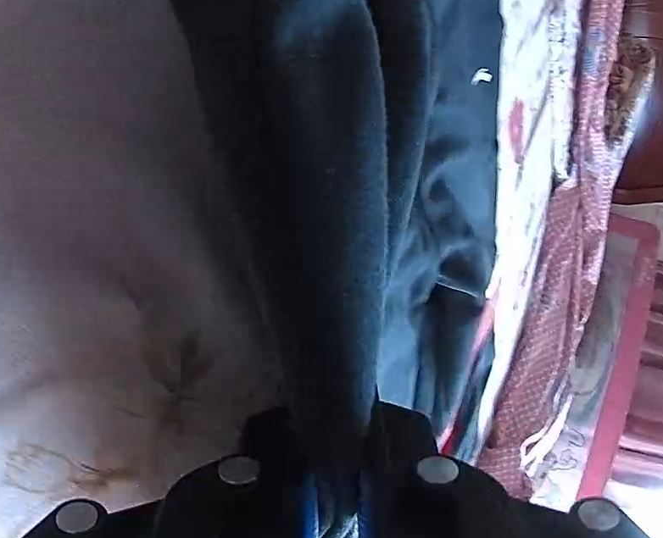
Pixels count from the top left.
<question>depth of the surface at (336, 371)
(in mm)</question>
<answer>90 millimetres</answer>
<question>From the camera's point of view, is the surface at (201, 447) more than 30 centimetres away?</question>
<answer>No</answer>
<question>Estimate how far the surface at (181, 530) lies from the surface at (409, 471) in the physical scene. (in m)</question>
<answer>0.038 metres</answer>
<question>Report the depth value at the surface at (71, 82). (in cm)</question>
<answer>10.3 centimetres</answer>
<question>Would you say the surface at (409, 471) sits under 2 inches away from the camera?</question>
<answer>No</answer>
